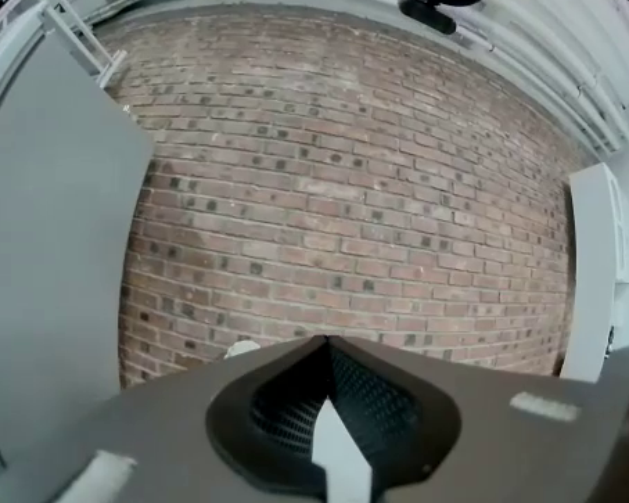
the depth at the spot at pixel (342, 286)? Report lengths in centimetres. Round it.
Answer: 64 cm
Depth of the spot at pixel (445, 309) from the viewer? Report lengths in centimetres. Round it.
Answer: 66 cm
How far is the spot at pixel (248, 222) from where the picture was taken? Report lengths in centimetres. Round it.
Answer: 63 cm
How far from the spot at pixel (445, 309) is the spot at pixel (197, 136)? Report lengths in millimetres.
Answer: 1070 mm
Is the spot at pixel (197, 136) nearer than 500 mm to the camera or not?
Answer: Nope
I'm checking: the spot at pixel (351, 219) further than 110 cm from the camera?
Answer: Nope
